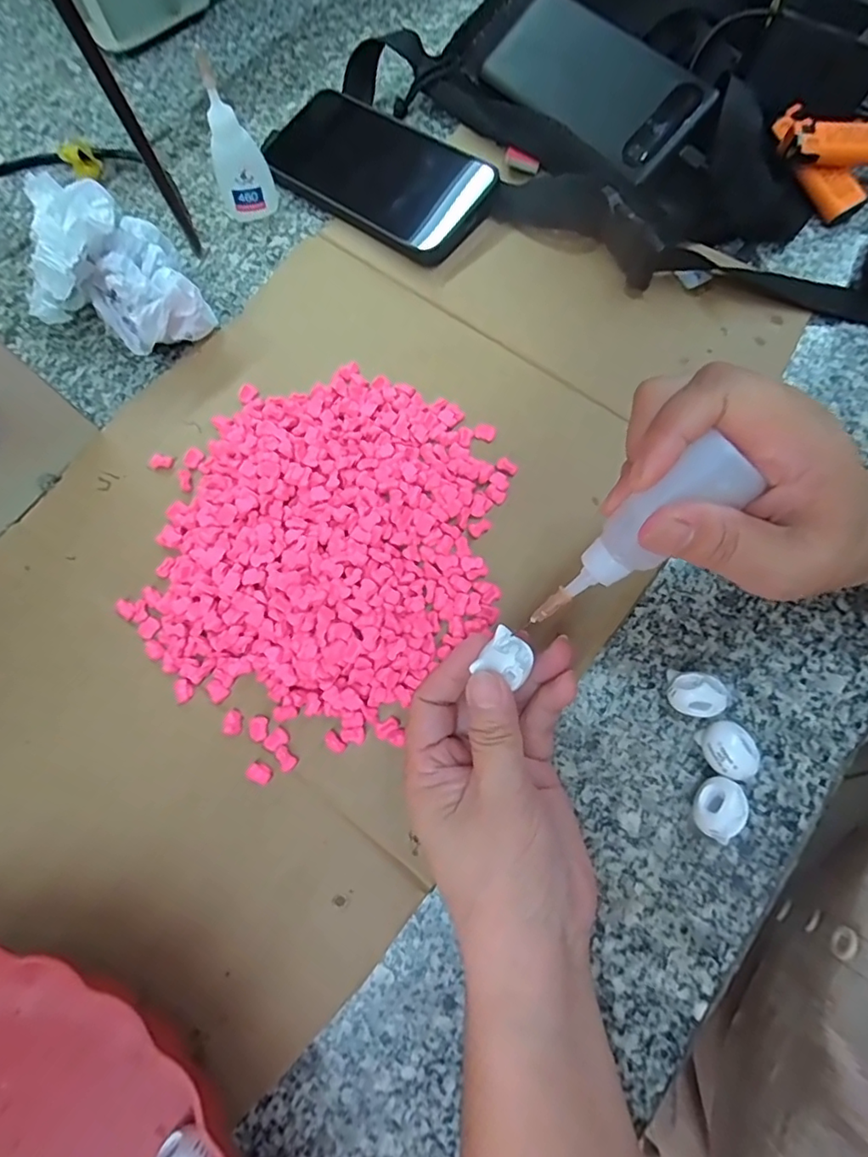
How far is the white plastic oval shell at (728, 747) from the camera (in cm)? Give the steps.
Edge pixels: (708, 725), (753, 777)
Actual size ≈ 3.2 cm
Size in pixels = √((753 - 708)² + (777 - 725)²) = 69 px
Focal length ≈ 540 px
Distance = focal length · actual size / size in pixels = 540 · 3.2 / 69 = 25.0 cm
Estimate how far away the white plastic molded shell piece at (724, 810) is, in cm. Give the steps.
Edge pixels: (721, 776), (721, 844)
Actual size ≈ 3.1 cm
Size in pixels = 844 - 776 = 68 px
Distance = focal length · actual size / size in pixels = 540 · 3.1 / 68 = 24.6 cm
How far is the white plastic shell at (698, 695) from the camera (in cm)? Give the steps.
Edge pixels: (666, 695), (730, 695)
Actual size ≈ 3.1 cm
Size in pixels = 730 - 666 = 64 px
Distance = focal length · actual size / size in pixels = 540 · 3.1 / 64 = 26.2 cm
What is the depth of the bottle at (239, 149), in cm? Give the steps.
Edge pixels: (198, 48), (265, 217)
Actual size ≈ 11.5 cm
Size in pixels = √((265 - 198)² + (217 - 48)²) = 182 px
Distance = focal length · actual size / size in pixels = 540 · 11.5 / 182 = 34.1 cm
